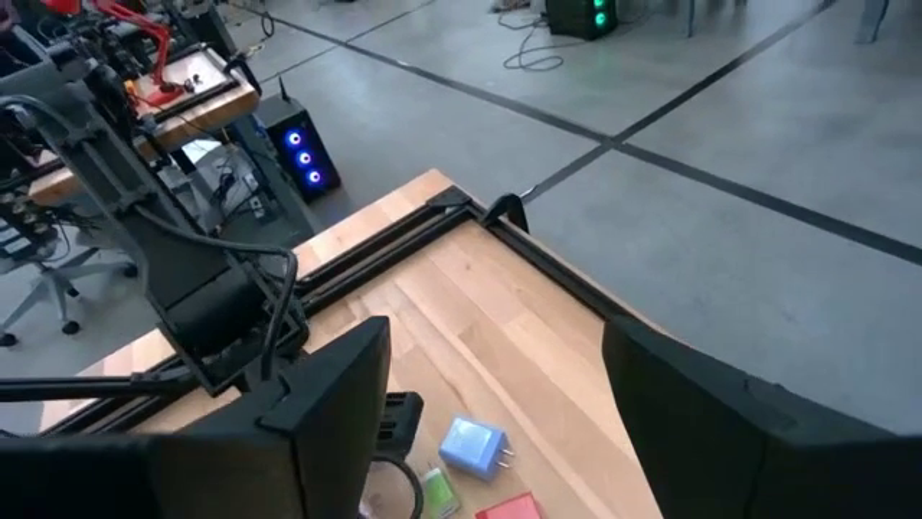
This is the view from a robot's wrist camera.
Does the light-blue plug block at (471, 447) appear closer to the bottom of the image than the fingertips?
Yes.

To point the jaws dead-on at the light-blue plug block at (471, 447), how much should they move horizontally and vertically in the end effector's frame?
To center the light-blue plug block at (471, 447) on the tool axis, the gripper moves 0.2cm to the right and 28.4cm down.

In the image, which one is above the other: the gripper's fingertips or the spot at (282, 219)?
In the image, the spot at (282, 219) is above the gripper's fingertips.

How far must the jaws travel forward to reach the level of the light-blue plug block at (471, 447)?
Counting only the direction the gripper points, the light-blue plug block at (471, 447) is ahead of the jaw tips by 27.1cm.

